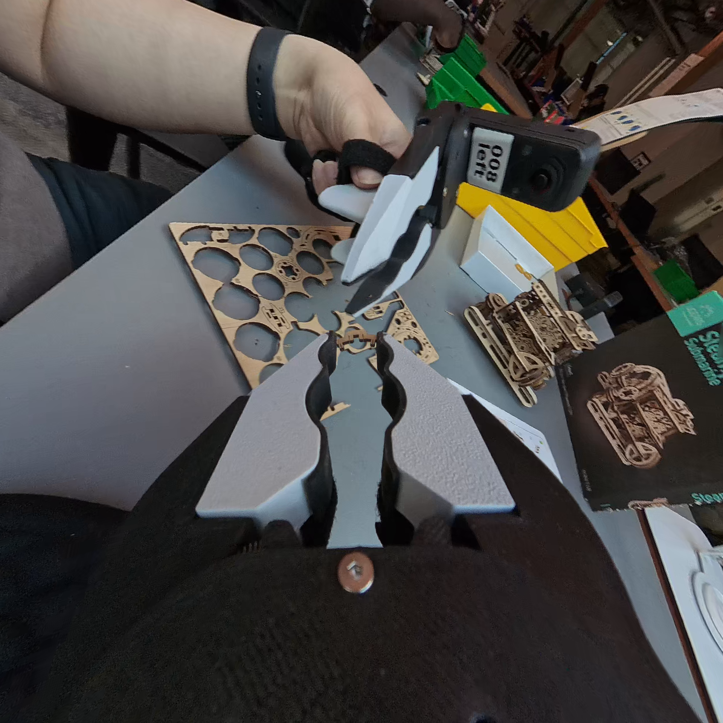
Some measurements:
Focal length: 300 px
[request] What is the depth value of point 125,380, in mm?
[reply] The depth is 156 millimeters.
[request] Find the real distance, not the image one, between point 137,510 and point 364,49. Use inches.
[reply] Roughly 54.4 inches.
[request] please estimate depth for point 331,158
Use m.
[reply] About 0.231 meters from the camera.
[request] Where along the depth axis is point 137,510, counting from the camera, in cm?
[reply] 6.3 centimeters, roughly.
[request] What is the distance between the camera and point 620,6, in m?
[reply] Depth: 4.337 meters.
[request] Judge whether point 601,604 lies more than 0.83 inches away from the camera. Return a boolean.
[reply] True
